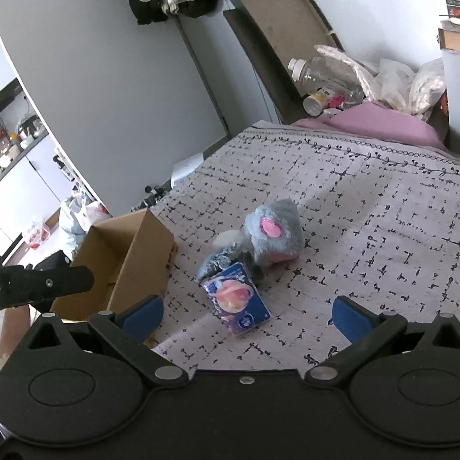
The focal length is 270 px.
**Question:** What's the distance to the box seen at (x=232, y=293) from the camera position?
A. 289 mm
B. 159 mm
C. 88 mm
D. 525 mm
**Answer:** A.

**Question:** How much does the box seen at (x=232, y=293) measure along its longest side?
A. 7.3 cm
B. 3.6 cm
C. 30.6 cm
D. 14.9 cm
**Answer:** A.

